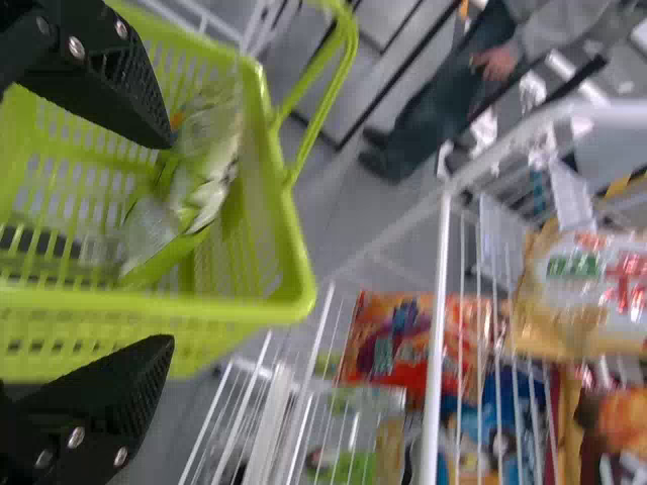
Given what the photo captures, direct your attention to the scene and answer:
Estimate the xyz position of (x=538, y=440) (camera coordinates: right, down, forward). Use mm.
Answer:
(228, 217, 427)

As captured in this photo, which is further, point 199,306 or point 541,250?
point 541,250

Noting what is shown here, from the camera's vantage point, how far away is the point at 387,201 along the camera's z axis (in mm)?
1958

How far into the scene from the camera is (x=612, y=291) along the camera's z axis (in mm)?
387

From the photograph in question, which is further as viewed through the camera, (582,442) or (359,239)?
(359,239)

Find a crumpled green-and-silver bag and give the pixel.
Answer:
(202, 182)

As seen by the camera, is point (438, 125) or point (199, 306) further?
point (438, 125)

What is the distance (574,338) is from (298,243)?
307mm

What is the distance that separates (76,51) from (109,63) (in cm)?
1.4

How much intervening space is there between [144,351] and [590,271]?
0.434 meters

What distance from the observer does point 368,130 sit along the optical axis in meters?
2.066

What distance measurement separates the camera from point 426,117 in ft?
5.675

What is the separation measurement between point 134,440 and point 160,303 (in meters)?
0.086

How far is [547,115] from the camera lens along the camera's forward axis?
1.207ft

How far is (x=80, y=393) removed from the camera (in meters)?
0.114

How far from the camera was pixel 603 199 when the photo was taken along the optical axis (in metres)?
1.852

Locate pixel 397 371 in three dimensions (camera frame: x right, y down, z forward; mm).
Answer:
(97, 182, 551)

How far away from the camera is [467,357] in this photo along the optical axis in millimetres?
539
